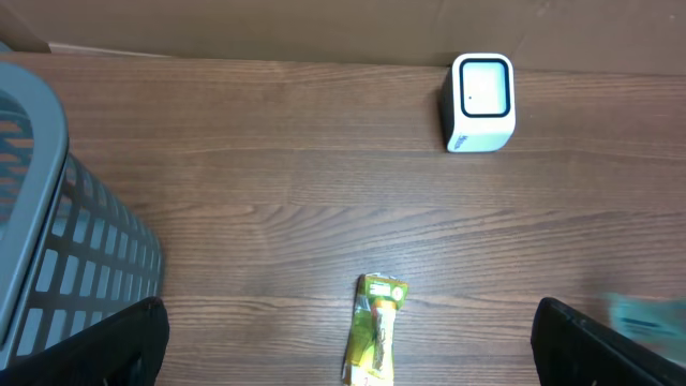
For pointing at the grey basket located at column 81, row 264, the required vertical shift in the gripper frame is down.
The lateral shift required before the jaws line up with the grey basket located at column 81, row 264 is 7.8 inches to the left.
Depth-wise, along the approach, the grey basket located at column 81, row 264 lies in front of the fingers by 5.4 inches.
